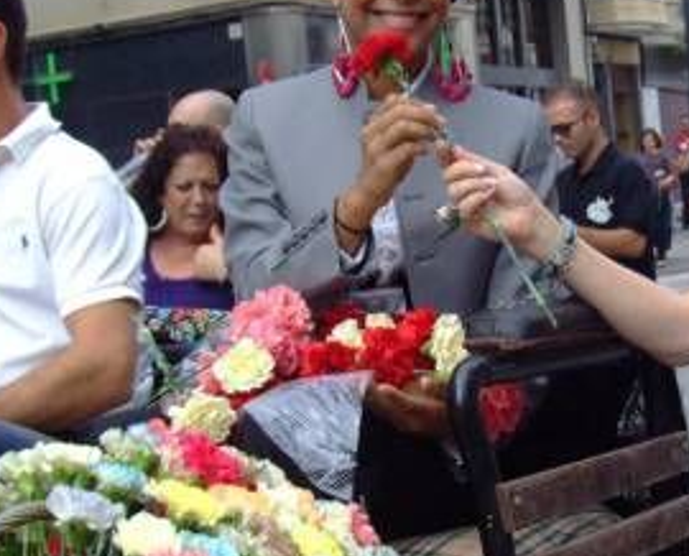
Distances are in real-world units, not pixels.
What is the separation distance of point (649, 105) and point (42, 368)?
39162mm

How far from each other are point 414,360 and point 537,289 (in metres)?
0.34

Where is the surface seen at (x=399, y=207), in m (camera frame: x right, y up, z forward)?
(0.09, 0.11, 2.87)

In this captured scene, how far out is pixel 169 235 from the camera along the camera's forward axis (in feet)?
18.8

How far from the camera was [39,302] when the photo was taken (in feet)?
10.4

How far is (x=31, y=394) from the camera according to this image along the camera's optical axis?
290cm

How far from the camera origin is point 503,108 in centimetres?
305

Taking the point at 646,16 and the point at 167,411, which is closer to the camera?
the point at 167,411

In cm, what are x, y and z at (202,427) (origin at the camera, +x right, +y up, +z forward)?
(-19, -20, 240)

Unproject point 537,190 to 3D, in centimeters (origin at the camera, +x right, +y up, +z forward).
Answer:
(33, 15, 302)

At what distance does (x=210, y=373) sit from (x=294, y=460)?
0.64 feet

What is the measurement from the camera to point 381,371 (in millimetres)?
2418

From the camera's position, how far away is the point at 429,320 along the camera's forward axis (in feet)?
8.11

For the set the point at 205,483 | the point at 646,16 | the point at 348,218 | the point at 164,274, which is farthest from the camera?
the point at 646,16

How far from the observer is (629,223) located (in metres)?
7.77

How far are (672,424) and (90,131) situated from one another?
25.4m

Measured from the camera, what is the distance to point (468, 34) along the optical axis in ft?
105

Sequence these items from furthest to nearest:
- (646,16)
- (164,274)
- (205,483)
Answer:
(646,16)
(164,274)
(205,483)

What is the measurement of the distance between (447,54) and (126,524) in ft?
4.26

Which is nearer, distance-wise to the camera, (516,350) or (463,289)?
(516,350)

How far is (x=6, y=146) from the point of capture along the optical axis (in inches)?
127

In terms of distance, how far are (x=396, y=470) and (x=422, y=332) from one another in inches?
8.8

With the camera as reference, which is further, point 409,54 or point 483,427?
point 409,54
